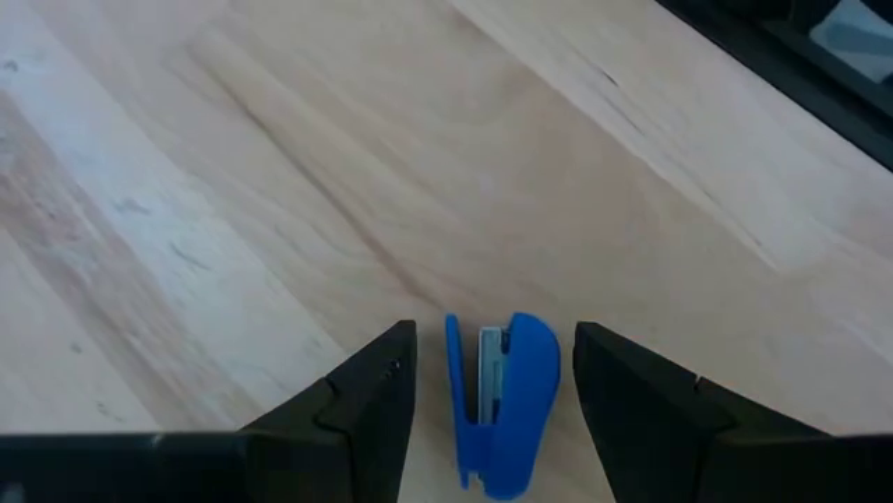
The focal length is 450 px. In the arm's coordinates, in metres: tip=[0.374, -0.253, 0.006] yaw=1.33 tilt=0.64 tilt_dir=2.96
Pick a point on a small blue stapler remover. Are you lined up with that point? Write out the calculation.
Small blue stapler remover: at (496, 398)
Where the gripper would land, going straight down: (492, 335)
Error right in the picture ≈ 0.000 m
Error up in the picture ≈ -0.014 m
Picture right, in the arm's axes = (cos(yaw), sin(yaw)) = (cos(1.33), sin(1.33)) = (0.238, 0.971)
Picture up, in the arm's axes = (-sin(yaw), cos(yaw)) = (-0.971, 0.238)
Move = error right × picture right + error up × picture up = 0.000 × (0.238, 0.971) + (-0.014) × (-0.971, 0.238) = (0.014, -0.003) m
Target = tip + move = (0.374, -0.253) + (0.014, -0.003) = (0.388, -0.256) m
Distance to move = √(0.014² + (-0.003)²) = 0.014 m
Lined up (within 0.02 m)? 0.014 < 0.02, so yes
